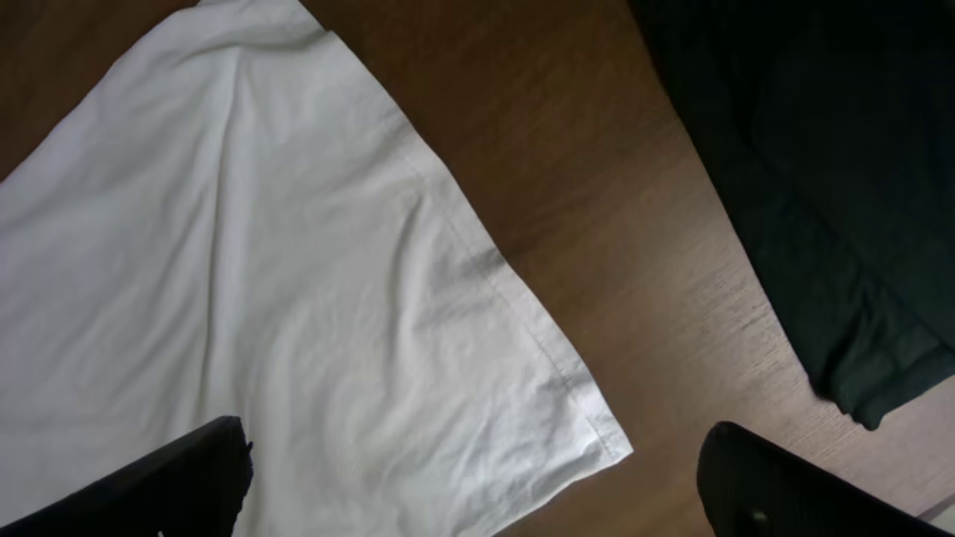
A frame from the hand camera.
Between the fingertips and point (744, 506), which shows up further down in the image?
point (744, 506)

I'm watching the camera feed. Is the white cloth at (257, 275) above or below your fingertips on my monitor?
above

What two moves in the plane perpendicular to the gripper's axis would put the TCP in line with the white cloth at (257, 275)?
left 0.162 m; down 0.083 m

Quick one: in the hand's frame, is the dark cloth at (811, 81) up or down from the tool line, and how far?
up 0.051 m

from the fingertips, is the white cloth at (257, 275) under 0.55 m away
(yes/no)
yes

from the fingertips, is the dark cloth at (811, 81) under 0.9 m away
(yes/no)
yes

